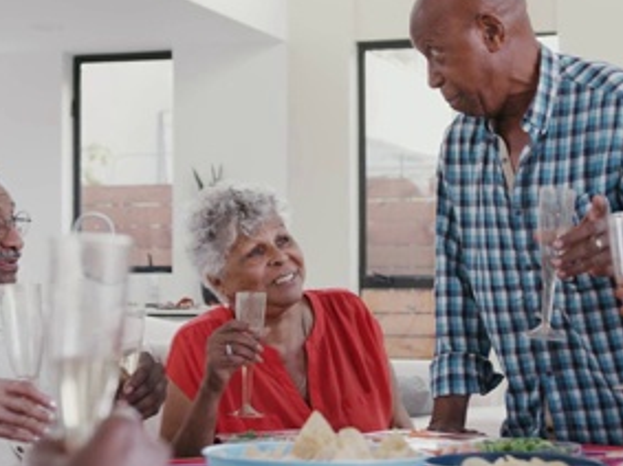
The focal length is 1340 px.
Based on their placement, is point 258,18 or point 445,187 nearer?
point 445,187

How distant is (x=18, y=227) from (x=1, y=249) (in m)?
0.11

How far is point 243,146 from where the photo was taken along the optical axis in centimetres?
870

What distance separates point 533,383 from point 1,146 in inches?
277

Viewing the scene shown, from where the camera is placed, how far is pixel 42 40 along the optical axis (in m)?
9.00

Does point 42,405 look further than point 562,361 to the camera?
No

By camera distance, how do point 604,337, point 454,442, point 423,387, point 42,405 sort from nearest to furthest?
point 42,405
point 454,442
point 604,337
point 423,387

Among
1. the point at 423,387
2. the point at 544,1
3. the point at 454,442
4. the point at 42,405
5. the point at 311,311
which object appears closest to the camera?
the point at 42,405

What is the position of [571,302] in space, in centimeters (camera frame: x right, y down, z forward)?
(55, 15, 284)

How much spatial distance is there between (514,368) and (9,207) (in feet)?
3.80

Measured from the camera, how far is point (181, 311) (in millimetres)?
7800

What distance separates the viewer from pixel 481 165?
3.05 m

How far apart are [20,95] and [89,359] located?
8.54 meters

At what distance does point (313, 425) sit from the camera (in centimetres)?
179

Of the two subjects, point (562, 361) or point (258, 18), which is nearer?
point (562, 361)

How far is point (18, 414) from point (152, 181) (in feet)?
24.1

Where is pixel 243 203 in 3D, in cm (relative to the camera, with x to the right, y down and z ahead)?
(-17, -8, 338)

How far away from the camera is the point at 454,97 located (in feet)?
9.88

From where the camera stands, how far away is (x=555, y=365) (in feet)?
9.45

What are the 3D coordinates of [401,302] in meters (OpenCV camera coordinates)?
(0.57, 0.44, 8.48)

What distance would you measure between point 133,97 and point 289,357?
20.4ft

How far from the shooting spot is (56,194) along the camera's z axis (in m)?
9.17

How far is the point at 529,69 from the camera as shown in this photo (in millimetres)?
2992
